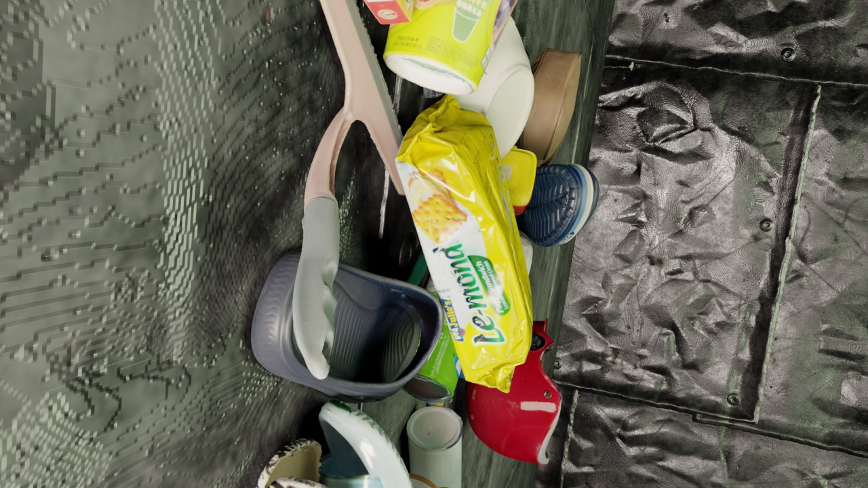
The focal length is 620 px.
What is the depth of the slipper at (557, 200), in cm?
85.3
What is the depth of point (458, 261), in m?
0.532
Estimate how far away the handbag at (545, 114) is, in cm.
99.8
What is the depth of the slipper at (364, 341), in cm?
49.3
